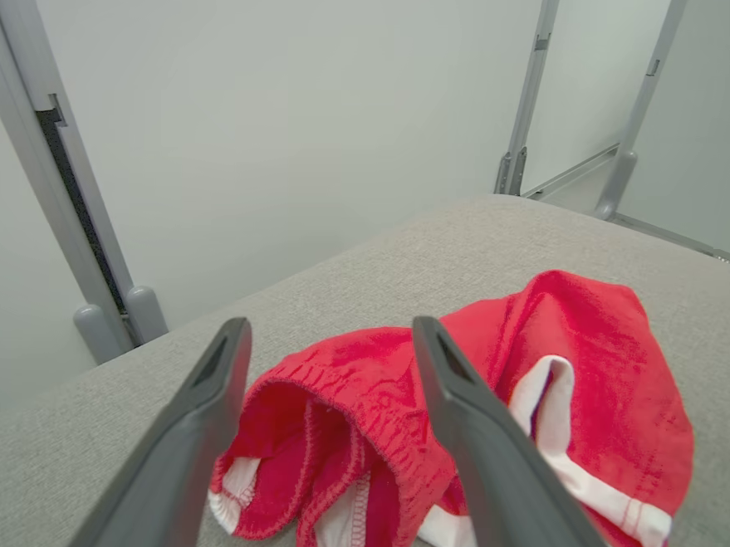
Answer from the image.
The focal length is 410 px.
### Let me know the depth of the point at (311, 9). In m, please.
0.597

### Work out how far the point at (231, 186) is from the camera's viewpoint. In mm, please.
626

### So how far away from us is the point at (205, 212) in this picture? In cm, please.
61.4

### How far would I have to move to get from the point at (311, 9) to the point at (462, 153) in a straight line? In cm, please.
53.6

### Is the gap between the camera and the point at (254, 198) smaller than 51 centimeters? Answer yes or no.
No

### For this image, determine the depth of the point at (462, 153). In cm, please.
102.3

